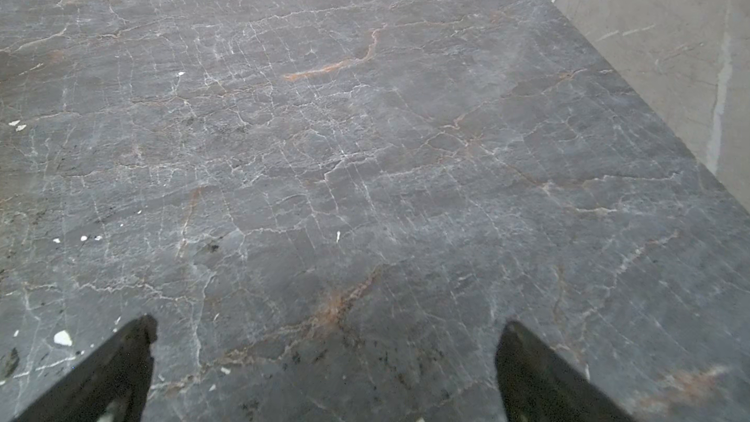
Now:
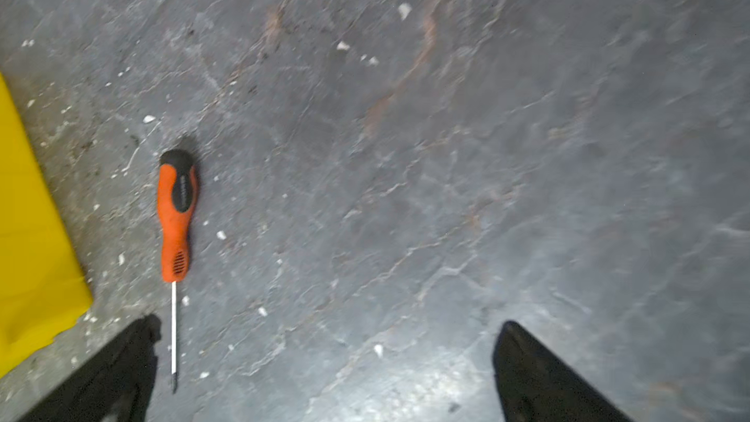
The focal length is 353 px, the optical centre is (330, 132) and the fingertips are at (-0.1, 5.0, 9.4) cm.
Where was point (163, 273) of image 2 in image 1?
out of view
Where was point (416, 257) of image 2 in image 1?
out of view
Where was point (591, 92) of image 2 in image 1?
out of view
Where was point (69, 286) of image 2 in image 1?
out of view
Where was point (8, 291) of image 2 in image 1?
out of view
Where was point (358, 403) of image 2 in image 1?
out of view
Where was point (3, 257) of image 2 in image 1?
out of view
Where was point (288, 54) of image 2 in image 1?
[332, 382]
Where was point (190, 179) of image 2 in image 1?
out of view
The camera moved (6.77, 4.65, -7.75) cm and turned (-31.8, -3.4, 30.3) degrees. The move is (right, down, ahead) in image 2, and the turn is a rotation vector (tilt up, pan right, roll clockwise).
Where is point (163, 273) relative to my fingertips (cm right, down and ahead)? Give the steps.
Same point in image 1: out of view, so can't triangulate
Depth by eye ~ 24.2 cm
Right of the camera ~ -11.4 cm
Down from the camera ~ 9.0 cm
Offset = (right, down, depth) - fingertips = (-11.4, 9.0, 24.2) - (-0.1, 5.0, 9.4) = (-11.3, 4.0, 14.8) cm
Between the fingers? no
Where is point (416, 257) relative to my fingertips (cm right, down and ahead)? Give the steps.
Same point in image 1: out of view, so can't triangulate
Depth by eye ~ 22.0 cm
Right of the camera ~ 5.4 cm
Down from the camera ~ 7.3 cm
Offset = (right, down, depth) - fingertips = (5.4, 7.3, 22.0) - (-0.1, 5.0, 9.4) = (5.5, 2.3, 12.6) cm
Between the fingers? no
